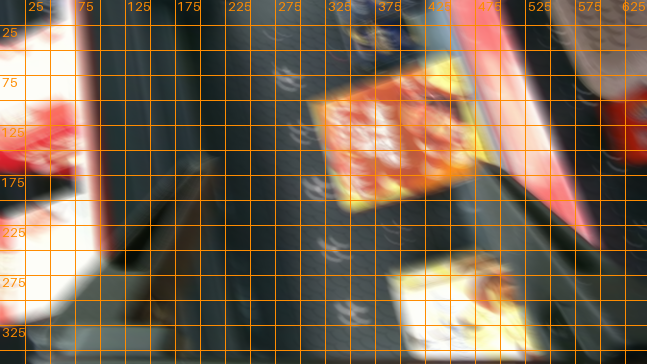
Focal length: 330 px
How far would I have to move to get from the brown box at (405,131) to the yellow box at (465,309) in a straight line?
Around 20.5 centimeters.
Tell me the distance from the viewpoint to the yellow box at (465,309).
I'd estimate 35.3 centimeters.
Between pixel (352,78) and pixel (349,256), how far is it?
Around 33.0 centimeters.
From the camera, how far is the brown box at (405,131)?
The brown box at (405,131) sits about 37.2 centimeters away.
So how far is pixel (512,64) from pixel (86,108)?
About 48.9 centimeters, straight-line.
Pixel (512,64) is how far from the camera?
Estimated at 31.3 centimeters.
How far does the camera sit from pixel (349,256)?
Approximately 59.0 centimeters.
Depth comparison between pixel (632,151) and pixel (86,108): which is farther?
My answer is pixel (632,151).
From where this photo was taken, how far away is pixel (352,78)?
Maybe 61.9 centimeters.
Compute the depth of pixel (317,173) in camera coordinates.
About 61.8 centimeters from the camera.
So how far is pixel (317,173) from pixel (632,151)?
Just about 48.9 centimeters.
